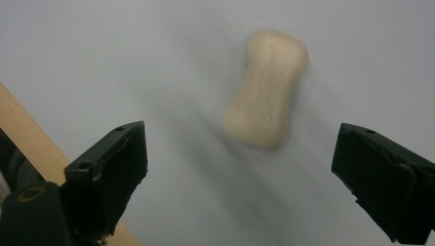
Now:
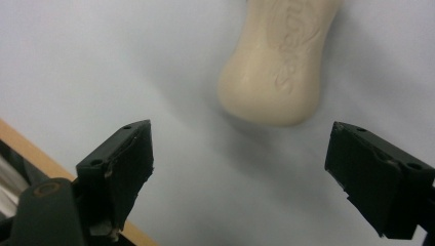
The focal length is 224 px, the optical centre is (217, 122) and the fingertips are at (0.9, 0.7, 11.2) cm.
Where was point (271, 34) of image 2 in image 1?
[260, 86]
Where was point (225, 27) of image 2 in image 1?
[228, 82]
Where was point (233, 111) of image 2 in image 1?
[231, 131]
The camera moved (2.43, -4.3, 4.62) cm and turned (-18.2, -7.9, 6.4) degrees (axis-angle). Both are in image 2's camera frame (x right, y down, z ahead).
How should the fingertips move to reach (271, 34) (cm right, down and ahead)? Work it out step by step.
Same point in image 1: (260, 86)
Lens distortion: small
Corrected for the turn = (260, 86) rotated by (18.2, 7.9, -6.4) degrees = (291, -4)
Shift in y = -4 − 34 = -38 px
Pixels from centre = -4 − 122 = -126 px
Depth = (focal length × move down − pixels from centre × move ahead) ÷ shift = (224 × (-4.3) − (-126) × 4.62) ÷ (-38) = (-963.2 − (-582.12)) ÷ (-38) = -381.08 ÷ (-38) = 10.0 cm
Right of the camera = (x − centre x) × depth ÷ focal length = (271 − 217) × 10.0 ÷ 224 = 2.4 cm
Down from the camera = (y − centre y) × depth ÷ focal length = (34 − 122) × 10.0 ÷ 224 = -3.9 cm
Offset = (right, down, depth) − fingertips = (2.4, -3.9, 10.0) − (0.9, 0.7, 11.2) = (1.5, -4.6, -1.2) cm
Between the fingers? no
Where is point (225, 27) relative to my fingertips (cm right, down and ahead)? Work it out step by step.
Same point in image 1: (228, 82)
Lens distortion: small
Corrected for the turn = (228, 82) rotated by (18.2, 7.9, -6.4) degrees = (253, -3)
Shift in y = -3 − 27 = -30 px
Pixels from centre = -3 − 122 = -125 px
Depth = (focal length × move down − pixels from centre × move ahead) ÷ shift = (224 × (-4.3) − (-125) × 4.62) ÷ (-30) = (-963.2 − (-577.5)) ÷ (-30) = -385.7 ÷ (-30) = 12.9 cm
Right of the camera = (x − centre x) × depth ÷ focal length = (225 − 217) × 12.9 ÷ 224 = 0.5 cm
Down from the camera = (y − centre y) × depth ÷ focal length = (27 − 122) × 12.9 ÷ 224 = -5.5 cm
Offset = (right, down, depth) − fingertips = (0.5, -5.5, 12.9) − (0.9, 0.7, 11.2) = (-0.4, -6.2, 1.7) cm
Between the fingers? no
